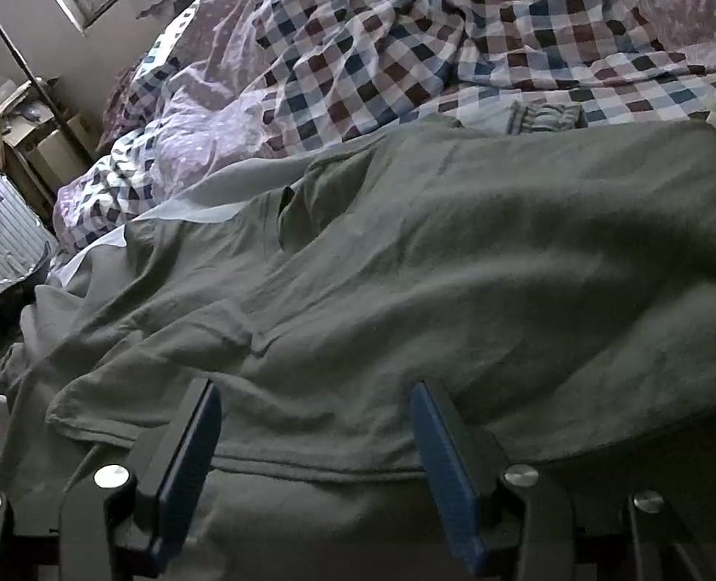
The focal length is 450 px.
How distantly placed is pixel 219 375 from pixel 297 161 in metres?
0.257

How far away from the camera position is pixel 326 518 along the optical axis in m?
0.145

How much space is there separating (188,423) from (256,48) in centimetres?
71.7

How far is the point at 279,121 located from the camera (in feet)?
1.897

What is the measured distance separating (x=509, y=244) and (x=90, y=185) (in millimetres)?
860

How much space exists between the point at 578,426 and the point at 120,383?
0.904 ft

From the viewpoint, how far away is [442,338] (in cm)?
13.3

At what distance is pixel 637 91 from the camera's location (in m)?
0.356

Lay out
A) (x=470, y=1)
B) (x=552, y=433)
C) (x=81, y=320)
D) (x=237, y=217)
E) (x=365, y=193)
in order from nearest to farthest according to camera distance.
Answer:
1. (x=552, y=433)
2. (x=365, y=193)
3. (x=81, y=320)
4. (x=237, y=217)
5. (x=470, y=1)

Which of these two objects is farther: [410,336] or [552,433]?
[410,336]

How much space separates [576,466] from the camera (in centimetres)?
10.1

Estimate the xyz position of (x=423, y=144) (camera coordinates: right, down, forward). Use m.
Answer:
(0.036, -0.078, 0.233)

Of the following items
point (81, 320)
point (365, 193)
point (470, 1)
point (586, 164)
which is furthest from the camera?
point (470, 1)

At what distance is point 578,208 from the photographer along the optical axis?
0.116m

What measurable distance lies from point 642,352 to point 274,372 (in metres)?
0.163

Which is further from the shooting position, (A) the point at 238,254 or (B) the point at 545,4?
(B) the point at 545,4

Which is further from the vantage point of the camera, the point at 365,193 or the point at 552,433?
the point at 365,193

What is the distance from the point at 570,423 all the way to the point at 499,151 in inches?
4.83

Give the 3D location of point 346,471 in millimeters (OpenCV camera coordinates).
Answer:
(-3, 60, 143)

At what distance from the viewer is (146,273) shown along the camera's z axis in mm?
362

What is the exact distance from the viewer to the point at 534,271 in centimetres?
12.0

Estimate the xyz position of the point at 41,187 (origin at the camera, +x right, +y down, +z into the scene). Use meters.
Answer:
(-1.080, -0.347, 1.247)

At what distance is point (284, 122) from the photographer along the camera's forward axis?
57.6cm
